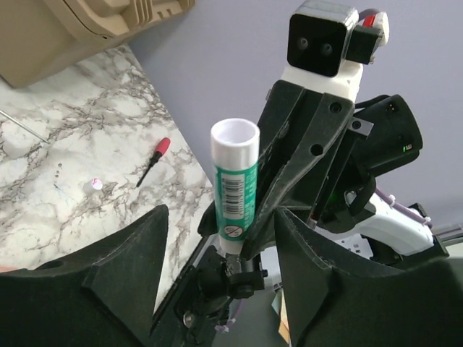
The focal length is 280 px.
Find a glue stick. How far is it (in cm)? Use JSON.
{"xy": [235, 136], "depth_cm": 11.2}
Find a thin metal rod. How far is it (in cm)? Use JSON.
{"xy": [15, 121], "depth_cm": 38.5}
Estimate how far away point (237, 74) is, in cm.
70.6
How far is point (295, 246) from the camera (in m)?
0.096
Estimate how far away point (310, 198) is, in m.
0.197
